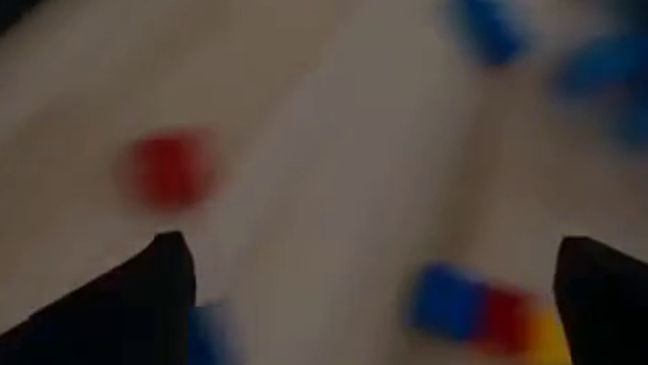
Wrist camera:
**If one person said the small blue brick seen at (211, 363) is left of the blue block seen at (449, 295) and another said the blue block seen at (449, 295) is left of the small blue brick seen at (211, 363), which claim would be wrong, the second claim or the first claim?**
the second claim

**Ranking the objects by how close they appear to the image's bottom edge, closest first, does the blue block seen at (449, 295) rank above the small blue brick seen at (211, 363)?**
no

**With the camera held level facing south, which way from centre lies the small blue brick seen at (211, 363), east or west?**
east

